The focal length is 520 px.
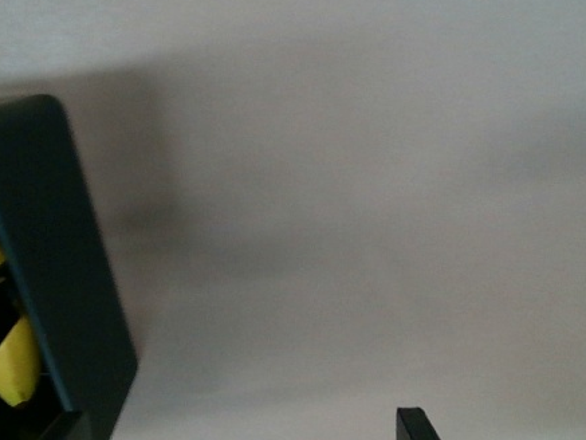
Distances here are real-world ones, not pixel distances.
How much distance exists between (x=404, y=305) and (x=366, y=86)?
146 millimetres

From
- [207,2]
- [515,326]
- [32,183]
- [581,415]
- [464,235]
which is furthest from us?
[581,415]

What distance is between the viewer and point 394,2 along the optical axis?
0.896 feet

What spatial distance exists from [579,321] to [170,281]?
0.892 ft

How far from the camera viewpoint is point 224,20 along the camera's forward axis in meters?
0.286

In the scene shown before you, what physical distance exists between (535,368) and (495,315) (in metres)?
0.052

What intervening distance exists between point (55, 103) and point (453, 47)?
0.227 meters

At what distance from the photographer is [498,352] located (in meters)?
0.353

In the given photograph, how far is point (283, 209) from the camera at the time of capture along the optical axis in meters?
0.328

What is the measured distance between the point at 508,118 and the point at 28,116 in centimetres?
25.7

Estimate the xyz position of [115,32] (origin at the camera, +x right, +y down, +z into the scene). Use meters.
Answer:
(-0.101, -0.107, 0.294)

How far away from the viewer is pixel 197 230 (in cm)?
34.0

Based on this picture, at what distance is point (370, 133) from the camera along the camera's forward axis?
0.302 meters

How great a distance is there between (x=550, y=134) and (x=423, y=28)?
93 millimetres

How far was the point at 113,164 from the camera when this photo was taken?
12.87 inches

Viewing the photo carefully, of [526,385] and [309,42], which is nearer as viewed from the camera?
[309,42]

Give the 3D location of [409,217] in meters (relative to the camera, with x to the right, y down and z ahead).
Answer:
(0.071, -0.001, 0.321)

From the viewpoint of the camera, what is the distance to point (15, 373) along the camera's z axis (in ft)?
0.969

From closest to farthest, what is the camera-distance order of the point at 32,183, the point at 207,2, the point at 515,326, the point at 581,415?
the point at 32,183 → the point at 207,2 → the point at 515,326 → the point at 581,415

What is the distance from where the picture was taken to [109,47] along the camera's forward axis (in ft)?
0.978

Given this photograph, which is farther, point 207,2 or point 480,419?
point 480,419

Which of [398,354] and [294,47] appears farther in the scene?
[398,354]

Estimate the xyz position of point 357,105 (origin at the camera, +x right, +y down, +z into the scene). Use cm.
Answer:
(3.6, -6.5, 29.7)
